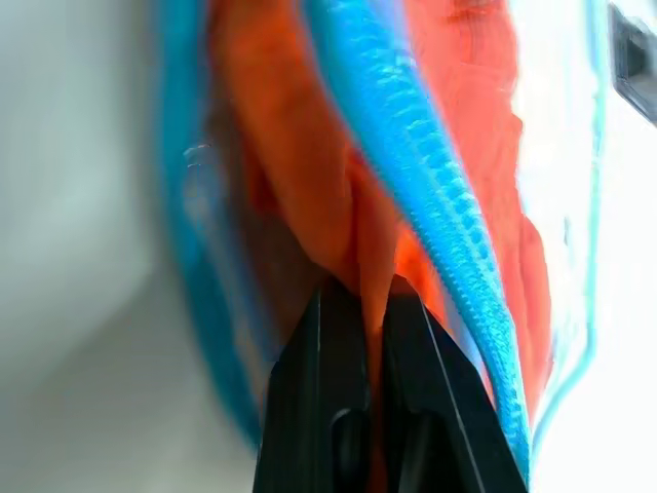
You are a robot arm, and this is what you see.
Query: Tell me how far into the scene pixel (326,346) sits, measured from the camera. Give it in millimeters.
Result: 63
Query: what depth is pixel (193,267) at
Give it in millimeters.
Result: 91
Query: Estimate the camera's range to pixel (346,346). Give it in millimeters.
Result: 63
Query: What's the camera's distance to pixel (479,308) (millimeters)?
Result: 81
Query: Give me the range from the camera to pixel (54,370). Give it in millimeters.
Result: 81
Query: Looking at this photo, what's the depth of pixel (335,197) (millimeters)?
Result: 76
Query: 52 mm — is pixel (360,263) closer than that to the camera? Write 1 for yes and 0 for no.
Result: 0
